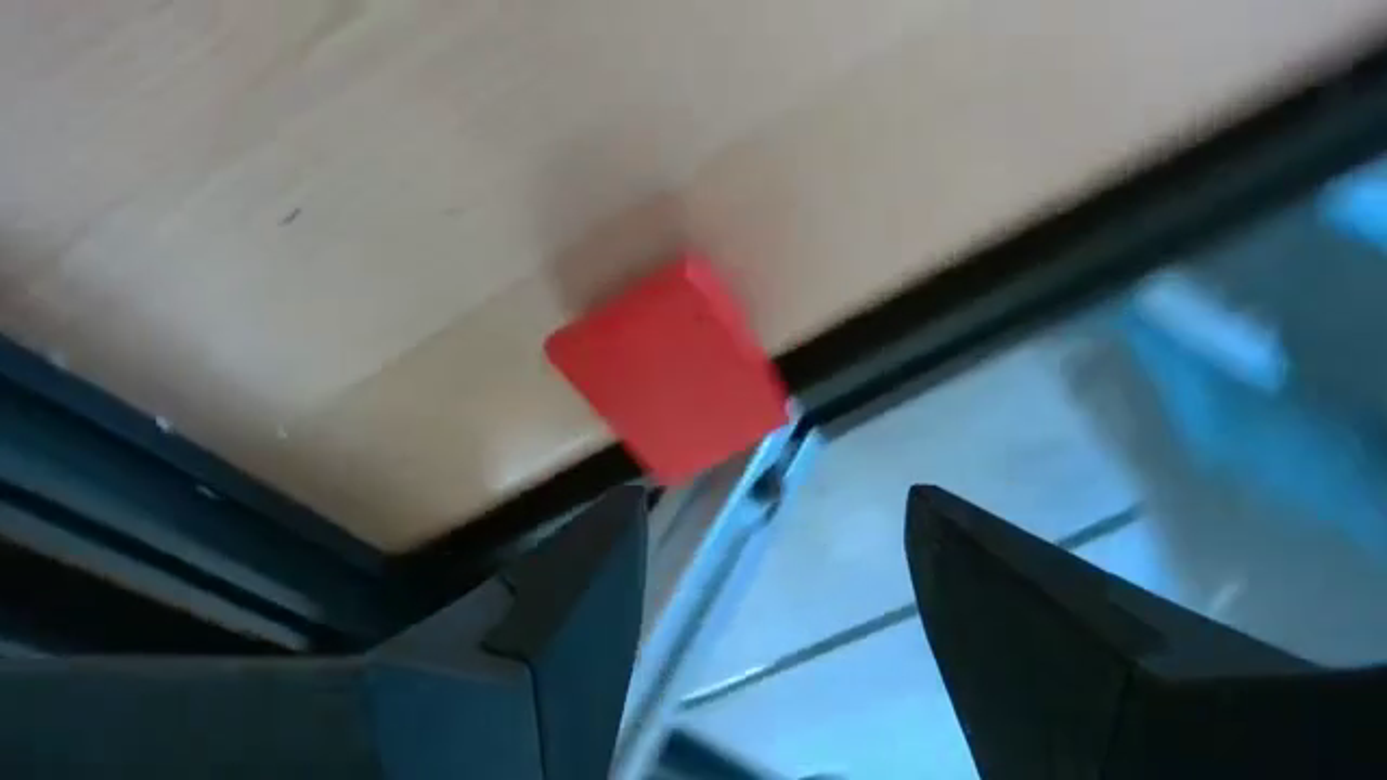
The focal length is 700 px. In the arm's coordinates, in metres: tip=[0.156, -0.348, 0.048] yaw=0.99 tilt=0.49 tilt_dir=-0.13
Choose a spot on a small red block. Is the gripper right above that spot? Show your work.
Small red block: pixel (666, 371)
Going straight down, the gripper lands at: (710, 365)
Gap right in the image: about -0.008 m
Gap up in the image: about -0.002 m
Image right, in the arm's axes = (cos(yaw), sin(yaw)) = (cos(0.99), sin(0.99)) = (0.549, 0.836)
Image up, in the arm's axes = (-sin(yaw), cos(yaw)) = (-0.836, 0.549)
Move = gap right * image right + gap up * image up = -0.008 * (0.549, 0.836) + (-0.002) * (-0.836, 0.549) = (-0.003, -0.008) m
Target = tip + move = (0.156, -0.348) + (-0.003, -0.008) = (0.153, -0.356) m
Length of the move = sqrt((-0.003)^2 + (-0.008)^2) = 0.009 m
Lined up (within 0.02 m)? 0.009 < 0.02, so yes
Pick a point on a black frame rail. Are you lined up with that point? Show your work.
Black frame rail: pixel (1036, 256)
Going straight down, the gripper lands at: (710, 365)
Gap right in the image: about 0.073 m
Gap up in the image: about 0.007 m
Image right, in the arm's axes = (cos(yaw), sin(yaw)) = (cos(0.99), sin(0.99)) = (0.549, 0.836)
Image up, in the arm's axes = (-sin(yaw), cos(yaw)) = (-0.836, 0.549)
Move = gap right * image right + gap up * image up = 0.073 * (0.549, 0.836) + 0.007 * (-0.836, 0.549) = (0.034, 0.065) m
Target = tip + move = (0.156, -0.348) + (0.034, 0.065) = (0.190, -0.283) m
Length of the move = sqrt(0.034^2 + 0.065^2) = 0.073 m
Lined up (within 0.02 m)? 0.073 >= 0.02, so no
